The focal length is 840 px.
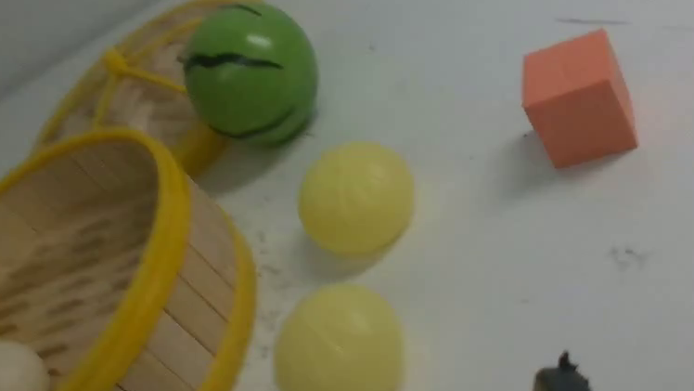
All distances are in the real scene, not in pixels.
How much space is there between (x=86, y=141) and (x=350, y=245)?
183 millimetres

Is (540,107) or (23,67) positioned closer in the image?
(540,107)

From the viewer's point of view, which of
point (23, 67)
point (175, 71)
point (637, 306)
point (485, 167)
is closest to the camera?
point (637, 306)

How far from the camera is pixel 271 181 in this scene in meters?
0.472

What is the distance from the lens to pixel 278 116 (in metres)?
0.461

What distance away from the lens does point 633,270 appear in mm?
302

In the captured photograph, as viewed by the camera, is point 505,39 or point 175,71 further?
point 175,71

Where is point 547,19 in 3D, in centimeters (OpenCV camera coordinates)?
(10.1, -8.8, 43.0)

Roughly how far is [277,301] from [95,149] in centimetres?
15.2

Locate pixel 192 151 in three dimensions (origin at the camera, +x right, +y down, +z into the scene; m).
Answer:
(-0.093, -0.026, 0.503)

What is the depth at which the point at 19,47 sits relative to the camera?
0.802 meters

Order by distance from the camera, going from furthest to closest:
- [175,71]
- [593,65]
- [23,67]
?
[23,67]
[175,71]
[593,65]

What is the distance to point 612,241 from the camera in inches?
12.41

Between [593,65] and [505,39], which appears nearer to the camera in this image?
[593,65]

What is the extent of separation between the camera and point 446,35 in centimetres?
47.2

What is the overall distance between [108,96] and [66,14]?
0.825ft

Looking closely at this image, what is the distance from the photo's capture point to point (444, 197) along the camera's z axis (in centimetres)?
38.3

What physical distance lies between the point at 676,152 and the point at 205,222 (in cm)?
20.9

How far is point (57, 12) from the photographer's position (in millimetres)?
785

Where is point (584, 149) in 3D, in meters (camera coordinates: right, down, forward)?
(0.097, -0.019, 0.346)

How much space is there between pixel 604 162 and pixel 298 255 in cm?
15.2

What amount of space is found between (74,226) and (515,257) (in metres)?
0.284

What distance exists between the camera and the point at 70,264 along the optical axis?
476 mm
